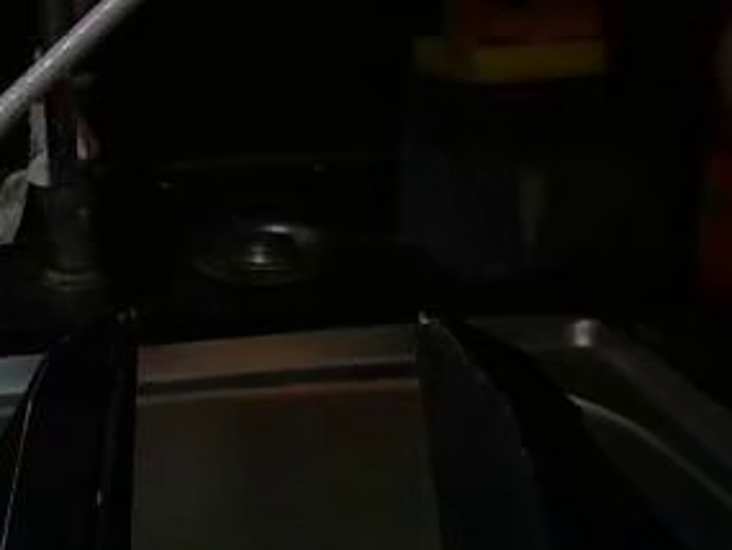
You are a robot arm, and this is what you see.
Prompt: Which one is farther, camera-wise: the point at (419, 165) or the point at (687, 420)?
Response: point at (419, 165)

Prompt: Which one is farther, camera-wise: the point at (525, 523) or the point at (288, 425)?
Response: point at (288, 425)

Prompt: Which one is farther, camera-wise: the point at (91, 217) or the point at (463, 487)?
Response: point at (91, 217)

Prompt: Give me the depth of the point at (19, 255). (Unit: millimetres) Digits only.
Response: 529

Prompt: How far is the point at (463, 487) located from the point at (687, 420)? (Unit: millimetres) Digits only.
Response: 376

